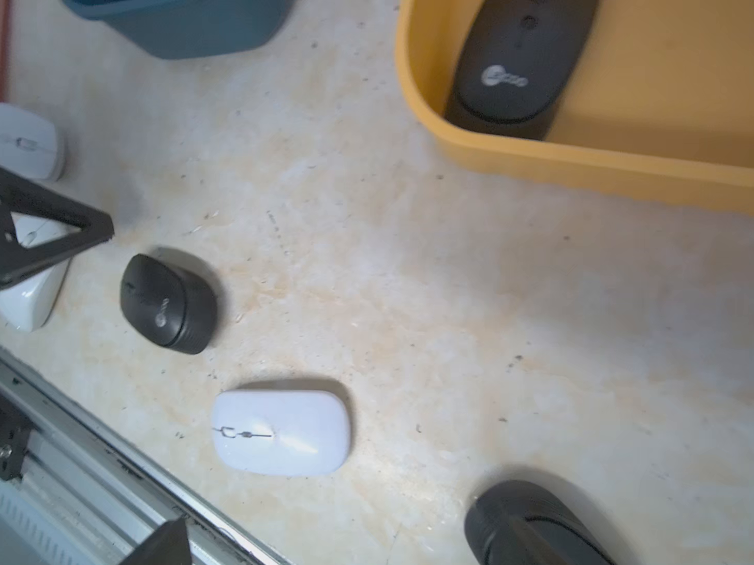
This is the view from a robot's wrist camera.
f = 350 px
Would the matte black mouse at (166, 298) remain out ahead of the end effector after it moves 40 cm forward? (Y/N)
N
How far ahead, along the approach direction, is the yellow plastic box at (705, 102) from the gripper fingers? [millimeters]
Roughly 138 mm ahead of the tips.
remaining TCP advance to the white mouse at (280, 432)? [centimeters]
Around 11.8 cm forward.
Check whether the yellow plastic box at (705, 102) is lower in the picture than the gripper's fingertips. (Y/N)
N.
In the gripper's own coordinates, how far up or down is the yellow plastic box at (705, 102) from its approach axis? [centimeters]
Move the gripper 10.3 cm up.
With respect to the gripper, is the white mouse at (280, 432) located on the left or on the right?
Confirmed: left.
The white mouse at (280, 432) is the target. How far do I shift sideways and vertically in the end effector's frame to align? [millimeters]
It's 45 mm left and 79 mm down in the gripper's frame.
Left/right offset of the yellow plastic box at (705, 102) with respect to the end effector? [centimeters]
I'd say 17.6 cm right.
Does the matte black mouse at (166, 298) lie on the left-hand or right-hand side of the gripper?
Should be left.
